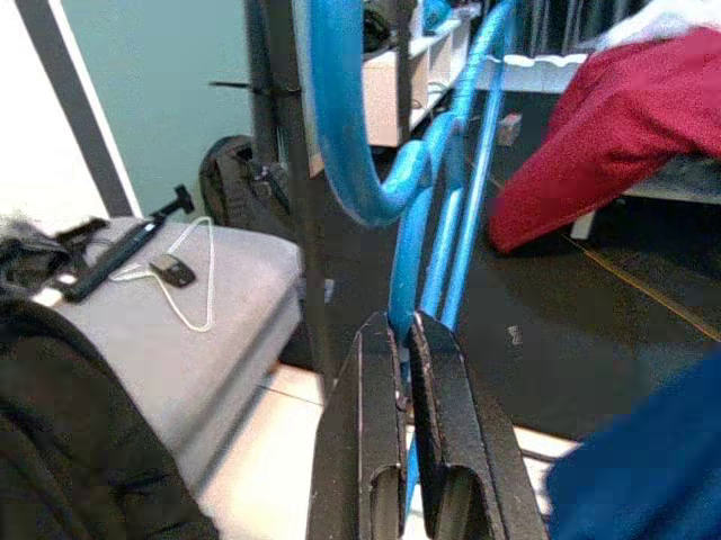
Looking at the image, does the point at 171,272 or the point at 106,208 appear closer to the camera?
the point at 171,272

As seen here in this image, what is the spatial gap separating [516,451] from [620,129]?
52.44 inches

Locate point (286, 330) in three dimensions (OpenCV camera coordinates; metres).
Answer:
(-0.159, 0.147, 0.985)

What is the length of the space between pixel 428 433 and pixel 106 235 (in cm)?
108.3

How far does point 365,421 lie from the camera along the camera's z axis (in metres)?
0.07

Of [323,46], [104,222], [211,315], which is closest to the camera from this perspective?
[323,46]

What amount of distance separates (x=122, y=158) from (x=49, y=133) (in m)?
0.18

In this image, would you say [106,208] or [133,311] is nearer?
[133,311]

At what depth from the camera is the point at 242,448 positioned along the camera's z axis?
947 mm

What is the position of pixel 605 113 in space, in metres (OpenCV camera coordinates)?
(0.660, -0.401, 1.221)

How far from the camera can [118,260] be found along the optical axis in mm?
905

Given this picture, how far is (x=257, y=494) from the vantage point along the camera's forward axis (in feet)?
2.84

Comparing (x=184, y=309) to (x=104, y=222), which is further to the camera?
(x=104, y=222)

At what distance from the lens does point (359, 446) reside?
6.7cm

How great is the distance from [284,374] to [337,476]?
3.571ft

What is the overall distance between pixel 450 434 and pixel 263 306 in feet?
2.55

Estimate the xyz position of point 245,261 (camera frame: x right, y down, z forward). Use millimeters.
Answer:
(-224, -1, 888)

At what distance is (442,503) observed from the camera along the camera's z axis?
0.07m

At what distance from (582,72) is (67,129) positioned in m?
1.61

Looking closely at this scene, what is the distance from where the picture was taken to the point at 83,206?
42.29 inches

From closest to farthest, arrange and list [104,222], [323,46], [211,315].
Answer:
[323,46] → [211,315] → [104,222]

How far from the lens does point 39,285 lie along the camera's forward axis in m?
0.81

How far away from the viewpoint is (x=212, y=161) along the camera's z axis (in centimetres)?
134.0
